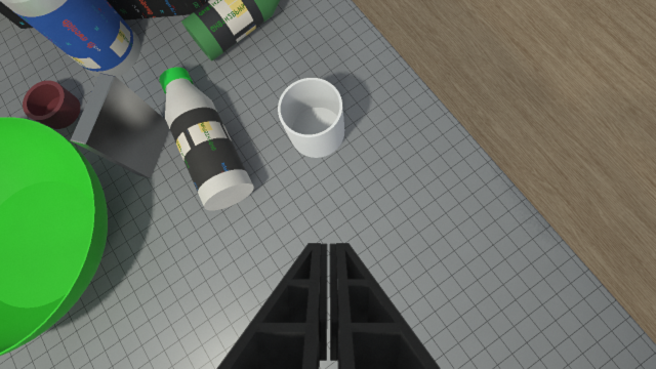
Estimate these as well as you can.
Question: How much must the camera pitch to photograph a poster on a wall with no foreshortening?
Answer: 74°.

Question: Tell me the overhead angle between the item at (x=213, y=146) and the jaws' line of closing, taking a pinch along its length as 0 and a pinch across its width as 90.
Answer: 62°.

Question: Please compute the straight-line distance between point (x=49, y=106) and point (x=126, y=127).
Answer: 157 millimetres.

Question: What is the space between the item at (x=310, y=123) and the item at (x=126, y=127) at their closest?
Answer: 128 millimetres.

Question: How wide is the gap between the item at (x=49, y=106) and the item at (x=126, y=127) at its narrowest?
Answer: 93 millimetres.

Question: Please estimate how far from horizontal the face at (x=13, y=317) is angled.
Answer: 44°.

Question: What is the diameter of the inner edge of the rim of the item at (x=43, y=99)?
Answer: 36 millimetres.

